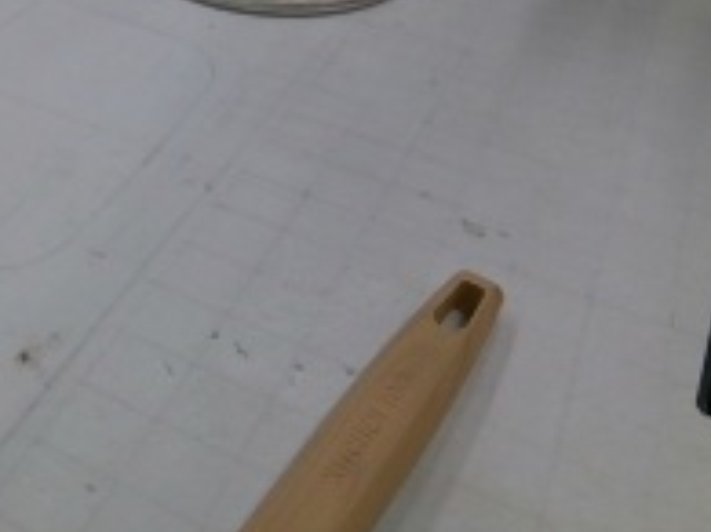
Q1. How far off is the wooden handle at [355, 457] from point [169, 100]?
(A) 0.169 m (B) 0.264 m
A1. (A) 0.169 m

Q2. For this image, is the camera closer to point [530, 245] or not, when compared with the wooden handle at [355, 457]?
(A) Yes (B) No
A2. (B) No

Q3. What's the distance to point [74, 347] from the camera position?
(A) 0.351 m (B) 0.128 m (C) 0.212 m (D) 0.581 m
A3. (C) 0.212 m

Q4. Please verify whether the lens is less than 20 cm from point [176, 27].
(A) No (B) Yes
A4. (A) No

